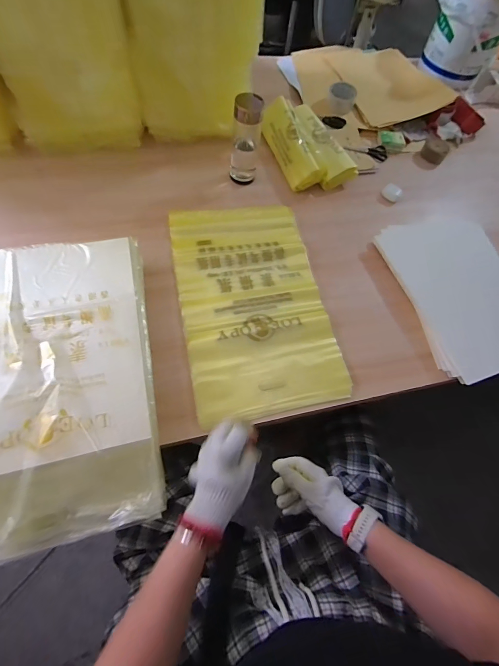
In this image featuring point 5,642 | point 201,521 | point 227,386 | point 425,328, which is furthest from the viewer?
point 5,642

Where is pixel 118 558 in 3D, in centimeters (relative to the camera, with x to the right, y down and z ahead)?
(-20.8, 35.7, 53.2)

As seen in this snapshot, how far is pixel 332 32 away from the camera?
1169 mm

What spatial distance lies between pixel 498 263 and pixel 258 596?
824 mm

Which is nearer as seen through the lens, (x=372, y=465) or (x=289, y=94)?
(x=372, y=465)

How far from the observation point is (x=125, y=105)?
745mm

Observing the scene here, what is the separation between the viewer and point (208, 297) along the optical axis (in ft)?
2.155

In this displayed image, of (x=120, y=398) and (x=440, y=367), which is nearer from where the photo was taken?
(x=120, y=398)

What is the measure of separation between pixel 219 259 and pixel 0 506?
528 mm

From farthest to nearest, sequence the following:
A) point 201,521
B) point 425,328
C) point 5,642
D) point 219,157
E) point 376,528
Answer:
point 5,642, point 219,157, point 425,328, point 376,528, point 201,521

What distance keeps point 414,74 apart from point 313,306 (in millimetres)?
906

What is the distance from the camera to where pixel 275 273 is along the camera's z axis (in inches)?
27.59

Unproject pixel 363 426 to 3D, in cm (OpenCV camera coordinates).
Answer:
(24.3, 19.7, 68.8)

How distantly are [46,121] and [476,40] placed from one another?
126.4 centimetres

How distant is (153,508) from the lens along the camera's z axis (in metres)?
0.448

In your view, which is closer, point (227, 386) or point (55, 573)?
point (227, 386)

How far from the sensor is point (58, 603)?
105.0 cm

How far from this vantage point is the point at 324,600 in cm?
41.3

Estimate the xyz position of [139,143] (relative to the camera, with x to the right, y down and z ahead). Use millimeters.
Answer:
(-285, -492, 816)

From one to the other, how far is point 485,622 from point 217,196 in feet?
2.853

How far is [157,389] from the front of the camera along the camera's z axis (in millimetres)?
584

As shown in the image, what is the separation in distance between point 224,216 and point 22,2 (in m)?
0.503

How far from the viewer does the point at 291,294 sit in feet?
2.226
